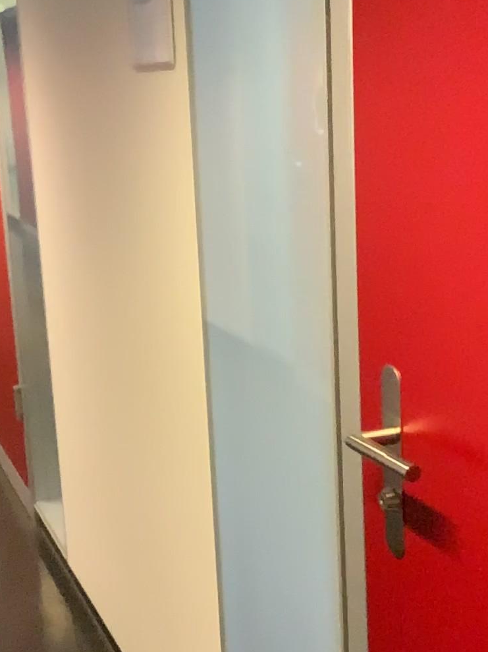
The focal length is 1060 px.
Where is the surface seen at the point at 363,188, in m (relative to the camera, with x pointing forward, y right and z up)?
(1.24, 0.14, 0.16)

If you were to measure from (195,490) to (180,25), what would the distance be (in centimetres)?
83

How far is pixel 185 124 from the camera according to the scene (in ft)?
5.68

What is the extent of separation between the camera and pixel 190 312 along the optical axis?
1.84 m

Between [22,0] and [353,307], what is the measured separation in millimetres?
1710

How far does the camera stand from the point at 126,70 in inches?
78.7

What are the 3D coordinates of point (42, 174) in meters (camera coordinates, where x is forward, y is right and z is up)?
(2.78, -0.54, 0.40)

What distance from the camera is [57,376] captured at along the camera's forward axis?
299 centimetres

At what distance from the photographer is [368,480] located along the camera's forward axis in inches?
53.7

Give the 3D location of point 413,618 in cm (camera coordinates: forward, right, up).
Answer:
(127, 20, -34)

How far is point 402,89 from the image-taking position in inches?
44.1

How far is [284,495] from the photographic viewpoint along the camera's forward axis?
1.58 m

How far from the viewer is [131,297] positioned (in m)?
2.19

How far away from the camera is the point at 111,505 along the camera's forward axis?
255 centimetres
